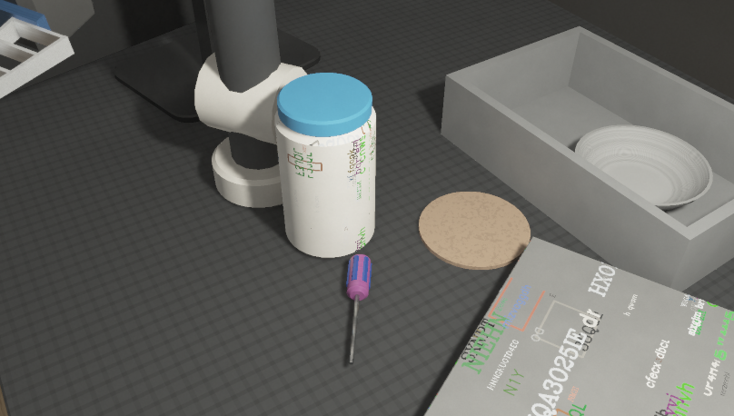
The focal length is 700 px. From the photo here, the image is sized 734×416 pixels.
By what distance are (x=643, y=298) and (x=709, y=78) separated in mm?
613

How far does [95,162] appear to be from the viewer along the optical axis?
735 millimetres

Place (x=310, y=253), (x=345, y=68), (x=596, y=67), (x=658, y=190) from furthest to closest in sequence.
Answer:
(x=345, y=68), (x=596, y=67), (x=658, y=190), (x=310, y=253)

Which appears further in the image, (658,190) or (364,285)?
(658,190)

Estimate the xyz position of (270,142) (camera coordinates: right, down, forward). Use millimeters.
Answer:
(-89, -61, 639)

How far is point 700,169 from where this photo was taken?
2.245 ft

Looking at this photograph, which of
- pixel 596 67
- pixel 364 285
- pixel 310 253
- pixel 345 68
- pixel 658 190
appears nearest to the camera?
pixel 364 285

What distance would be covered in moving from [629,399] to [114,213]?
48.5 cm

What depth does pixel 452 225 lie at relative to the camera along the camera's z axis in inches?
25.81

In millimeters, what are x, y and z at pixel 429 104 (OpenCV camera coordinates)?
(73, -122, 820)

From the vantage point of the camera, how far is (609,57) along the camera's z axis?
777 millimetres

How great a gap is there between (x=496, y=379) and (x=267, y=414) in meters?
0.168

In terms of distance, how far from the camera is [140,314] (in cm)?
57.9

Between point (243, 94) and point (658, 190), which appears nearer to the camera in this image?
point (243, 94)

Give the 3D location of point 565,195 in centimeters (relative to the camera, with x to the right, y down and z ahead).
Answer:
(18.3, -1.1, 64.0)

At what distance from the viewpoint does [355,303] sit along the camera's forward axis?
573 millimetres

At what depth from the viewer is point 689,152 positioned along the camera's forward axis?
27.65 inches

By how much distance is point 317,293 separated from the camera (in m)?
0.596

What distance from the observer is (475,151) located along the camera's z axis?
2.401ft

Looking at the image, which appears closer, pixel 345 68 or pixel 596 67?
pixel 596 67

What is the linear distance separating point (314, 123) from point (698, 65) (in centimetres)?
75.1

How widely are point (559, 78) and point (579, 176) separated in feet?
0.818

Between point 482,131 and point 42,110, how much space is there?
0.507 metres
